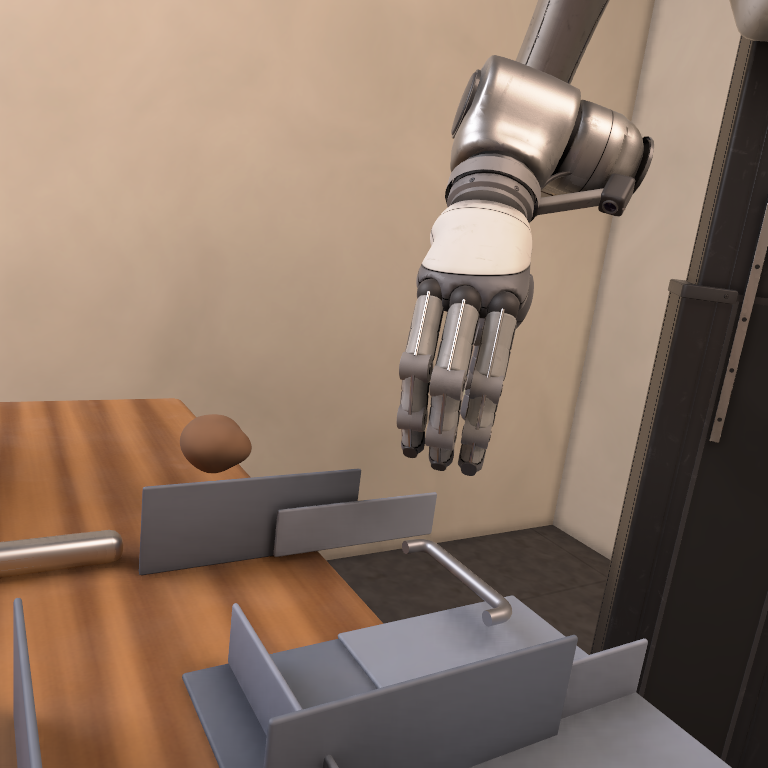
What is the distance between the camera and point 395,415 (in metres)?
1.91

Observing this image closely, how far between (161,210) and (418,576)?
1.15 metres

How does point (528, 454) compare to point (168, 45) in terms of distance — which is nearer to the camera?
point (168, 45)

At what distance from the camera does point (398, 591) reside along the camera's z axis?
1811mm

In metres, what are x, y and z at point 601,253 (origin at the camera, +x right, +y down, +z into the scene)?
(0.676, -0.406, 2.146)

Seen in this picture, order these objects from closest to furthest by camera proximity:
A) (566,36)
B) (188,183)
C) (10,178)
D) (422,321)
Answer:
(422,321) → (566,36) → (10,178) → (188,183)

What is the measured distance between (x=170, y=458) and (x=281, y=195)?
112.4 centimetres

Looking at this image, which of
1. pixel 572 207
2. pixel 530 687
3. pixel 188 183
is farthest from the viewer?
pixel 188 183

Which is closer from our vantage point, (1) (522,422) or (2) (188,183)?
(2) (188,183)

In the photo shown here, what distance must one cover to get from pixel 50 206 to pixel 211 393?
1.715ft

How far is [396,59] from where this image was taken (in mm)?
1642

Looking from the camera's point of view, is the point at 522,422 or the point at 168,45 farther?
the point at 522,422

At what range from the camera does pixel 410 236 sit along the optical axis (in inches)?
70.40

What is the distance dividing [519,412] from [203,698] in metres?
1.91

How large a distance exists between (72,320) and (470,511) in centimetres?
128.0

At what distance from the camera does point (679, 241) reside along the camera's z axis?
6.328ft

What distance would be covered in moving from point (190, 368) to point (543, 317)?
1.07m

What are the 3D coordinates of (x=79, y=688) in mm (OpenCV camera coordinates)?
(-134, 134, 305)

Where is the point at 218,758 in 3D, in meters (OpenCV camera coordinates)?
(-0.065, 0.148, 0.273)

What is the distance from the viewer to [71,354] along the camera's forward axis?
1.45 m

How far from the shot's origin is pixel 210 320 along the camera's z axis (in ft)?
5.19

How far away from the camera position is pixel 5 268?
4.433 feet

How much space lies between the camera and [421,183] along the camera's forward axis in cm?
176.4
